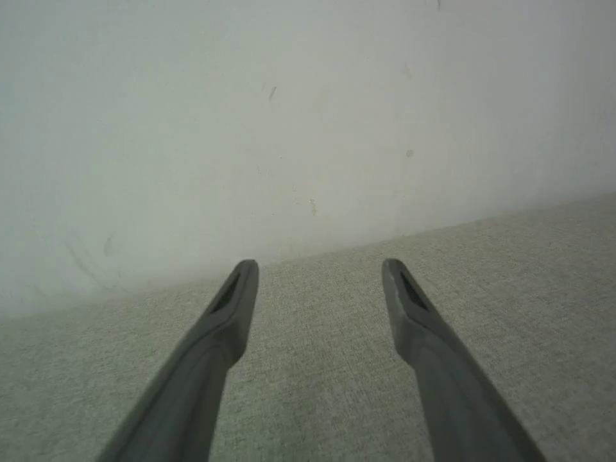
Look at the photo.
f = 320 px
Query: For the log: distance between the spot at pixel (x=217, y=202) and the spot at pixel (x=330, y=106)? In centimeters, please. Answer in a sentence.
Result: The spot at pixel (x=217, y=202) and the spot at pixel (x=330, y=106) are 15.9 cm apart.
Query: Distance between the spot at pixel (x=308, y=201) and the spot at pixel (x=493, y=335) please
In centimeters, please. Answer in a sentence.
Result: As the crow flies, the spot at pixel (x=308, y=201) to the spot at pixel (x=493, y=335) is 25.6 cm.
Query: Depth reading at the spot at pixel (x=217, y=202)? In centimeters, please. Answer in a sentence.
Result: The spot at pixel (x=217, y=202) lies at roughly 34.8 cm from the camera.
